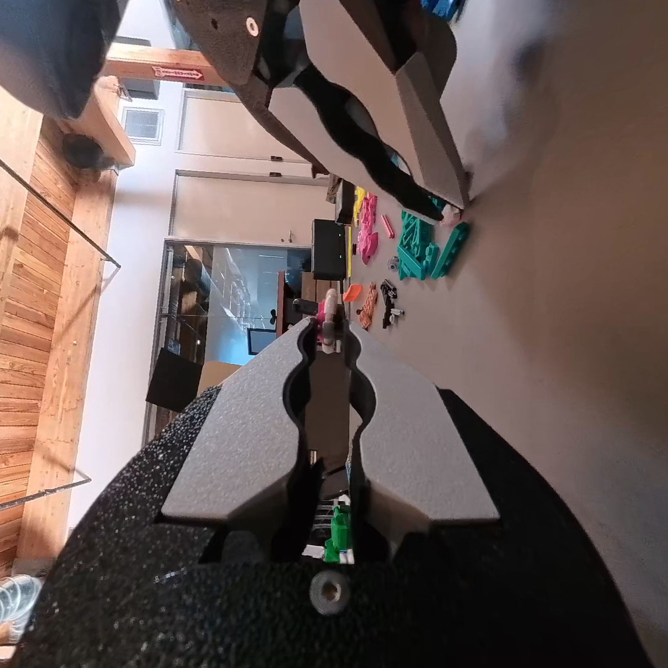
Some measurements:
Next: pixel (57, 519) or pixel (607, 292), which is closer to the camera? pixel (607, 292)
Taking depth into account, what's the distance between pixel (656, 78) and pixel (32, 549)? 4807mm
Estimate how far from the lens pixel (470, 130) is. 173mm
Please determine whether pixel (517, 237) is closer to the camera than pixel (32, 549). Write 1 for yes and 0 for no. 1
